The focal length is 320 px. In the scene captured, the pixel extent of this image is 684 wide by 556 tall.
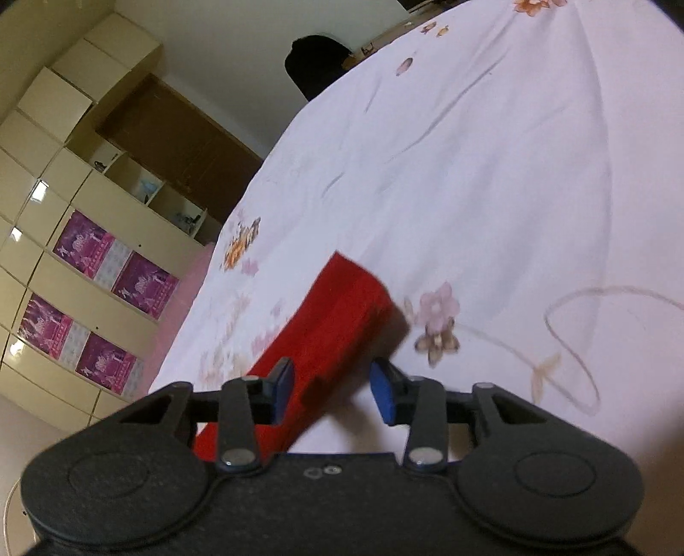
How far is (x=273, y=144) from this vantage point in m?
3.005

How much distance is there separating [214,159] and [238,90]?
0.781 meters

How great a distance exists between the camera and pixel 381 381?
11.2cm

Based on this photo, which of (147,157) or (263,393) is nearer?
(263,393)

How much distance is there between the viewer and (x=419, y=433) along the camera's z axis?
6.8cm

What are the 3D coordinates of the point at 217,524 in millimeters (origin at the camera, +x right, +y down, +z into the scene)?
(-20, 39, 41)

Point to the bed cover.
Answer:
(491, 171)

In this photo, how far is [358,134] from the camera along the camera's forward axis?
319 millimetres

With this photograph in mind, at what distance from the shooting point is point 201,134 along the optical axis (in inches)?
108.63

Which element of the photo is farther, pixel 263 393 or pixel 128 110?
pixel 128 110

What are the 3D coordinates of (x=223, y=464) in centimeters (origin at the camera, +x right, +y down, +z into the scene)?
(-2.3, 3.5, 5.5)

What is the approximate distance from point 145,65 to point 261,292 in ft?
10.702

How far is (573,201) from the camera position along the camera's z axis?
117 millimetres

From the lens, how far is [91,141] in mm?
2079

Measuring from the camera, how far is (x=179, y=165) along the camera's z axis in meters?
2.674

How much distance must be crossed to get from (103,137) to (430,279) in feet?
10.956

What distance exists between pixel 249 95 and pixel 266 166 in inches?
98.99

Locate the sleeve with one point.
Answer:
(338, 320)

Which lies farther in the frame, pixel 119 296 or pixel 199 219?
pixel 199 219
